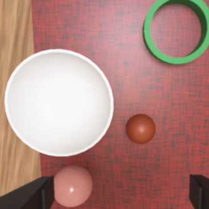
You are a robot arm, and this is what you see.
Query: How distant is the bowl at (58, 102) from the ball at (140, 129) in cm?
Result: 12.7 centimetres
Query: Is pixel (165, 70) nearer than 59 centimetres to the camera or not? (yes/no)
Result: yes
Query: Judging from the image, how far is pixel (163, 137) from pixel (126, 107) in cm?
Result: 7.4 centimetres
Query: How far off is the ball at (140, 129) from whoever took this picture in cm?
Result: 30.0 centimetres
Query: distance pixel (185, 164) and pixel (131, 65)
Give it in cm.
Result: 17.5 centimetres
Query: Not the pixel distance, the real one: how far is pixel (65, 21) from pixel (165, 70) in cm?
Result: 15.8 centimetres
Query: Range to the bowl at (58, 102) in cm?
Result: 34.1 centimetres
